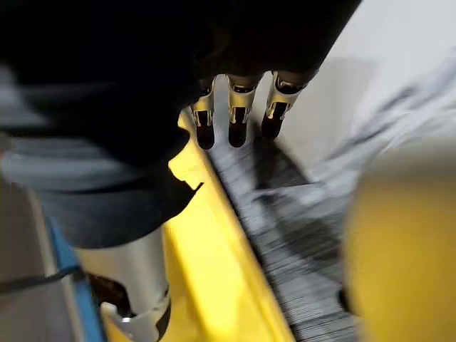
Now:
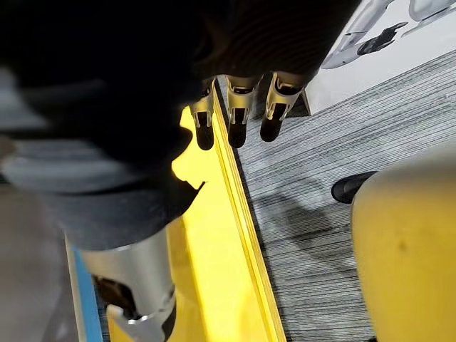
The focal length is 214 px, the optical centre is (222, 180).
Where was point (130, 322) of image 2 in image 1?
on the gripper
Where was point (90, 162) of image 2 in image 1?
on the gripper
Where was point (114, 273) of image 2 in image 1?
on the gripper
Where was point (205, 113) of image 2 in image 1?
on the gripper
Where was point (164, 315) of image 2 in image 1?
on the gripper
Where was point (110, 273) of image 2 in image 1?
on the gripper
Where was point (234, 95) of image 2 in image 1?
on the gripper
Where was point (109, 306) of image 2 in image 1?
on the gripper
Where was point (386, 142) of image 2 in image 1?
hidden
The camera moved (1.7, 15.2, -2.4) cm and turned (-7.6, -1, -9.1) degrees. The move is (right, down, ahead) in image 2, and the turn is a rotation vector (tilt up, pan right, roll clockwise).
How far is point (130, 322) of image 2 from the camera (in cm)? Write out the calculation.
Match in image 1: it moves with the camera, so can't triangulate
Depth ≈ 7.0 cm
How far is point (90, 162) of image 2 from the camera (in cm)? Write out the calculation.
Match in image 1: it moves with the camera, so can't triangulate
Depth ≈ 4.7 cm
